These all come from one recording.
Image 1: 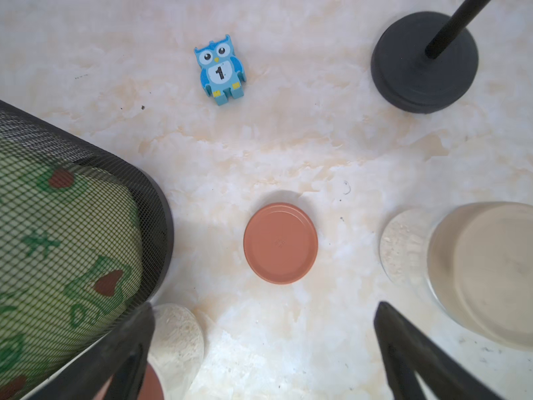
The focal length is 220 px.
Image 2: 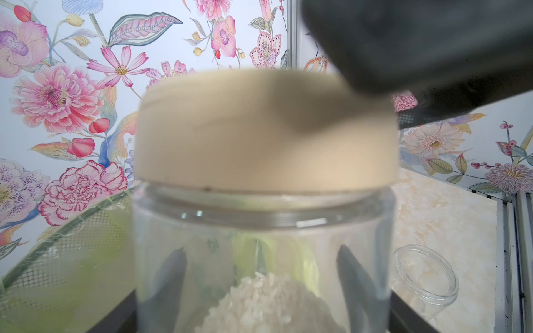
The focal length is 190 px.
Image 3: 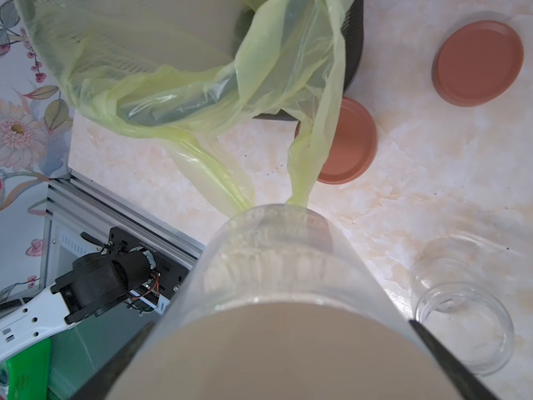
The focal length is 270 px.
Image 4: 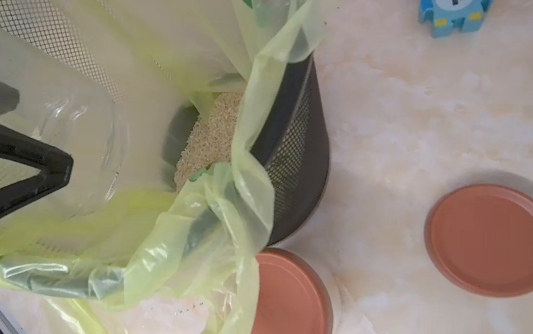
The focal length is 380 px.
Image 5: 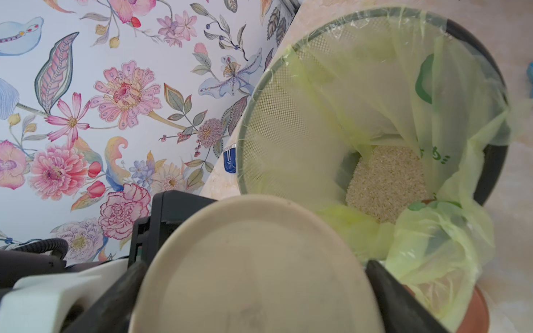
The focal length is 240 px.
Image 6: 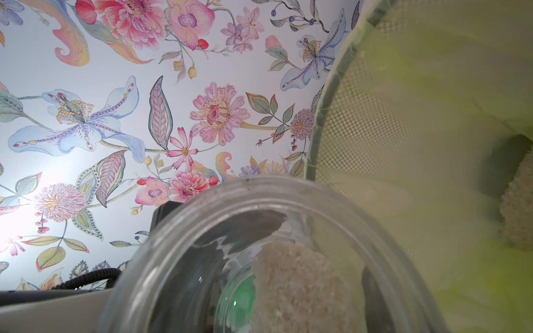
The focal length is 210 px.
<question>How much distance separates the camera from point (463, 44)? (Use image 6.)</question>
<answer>125 millimeters.</answer>
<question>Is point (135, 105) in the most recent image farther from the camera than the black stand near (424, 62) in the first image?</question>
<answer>Yes.</answer>
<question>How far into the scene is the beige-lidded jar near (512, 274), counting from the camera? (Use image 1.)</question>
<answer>136 millimeters.</answer>
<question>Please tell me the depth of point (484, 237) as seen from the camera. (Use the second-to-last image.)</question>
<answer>147 millimeters.</answer>
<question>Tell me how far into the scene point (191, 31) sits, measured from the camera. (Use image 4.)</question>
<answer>304 millimeters.</answer>
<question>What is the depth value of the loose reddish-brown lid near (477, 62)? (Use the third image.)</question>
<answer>275 millimeters.</answer>
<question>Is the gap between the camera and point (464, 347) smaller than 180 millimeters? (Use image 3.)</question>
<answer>No.</answer>
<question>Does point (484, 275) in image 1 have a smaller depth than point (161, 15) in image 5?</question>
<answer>Yes.</answer>
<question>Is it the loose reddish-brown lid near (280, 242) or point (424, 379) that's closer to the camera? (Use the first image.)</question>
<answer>Point (424, 379).</answer>
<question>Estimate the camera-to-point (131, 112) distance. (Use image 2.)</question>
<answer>434 millimeters.</answer>
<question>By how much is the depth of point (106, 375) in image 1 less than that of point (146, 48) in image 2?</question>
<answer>346 millimeters.</answer>
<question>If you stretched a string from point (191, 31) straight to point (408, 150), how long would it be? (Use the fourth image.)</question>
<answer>227 millimeters.</answer>
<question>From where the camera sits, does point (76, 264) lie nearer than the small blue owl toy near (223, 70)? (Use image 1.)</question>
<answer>Yes.</answer>
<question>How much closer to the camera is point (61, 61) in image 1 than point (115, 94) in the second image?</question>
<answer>102 millimeters.</answer>
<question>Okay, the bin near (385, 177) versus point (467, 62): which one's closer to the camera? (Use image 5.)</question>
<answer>Point (467, 62).</answer>
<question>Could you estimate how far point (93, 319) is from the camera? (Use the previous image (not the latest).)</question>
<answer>69 millimeters.</answer>
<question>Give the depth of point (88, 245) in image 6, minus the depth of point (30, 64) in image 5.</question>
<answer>153 millimeters.</answer>
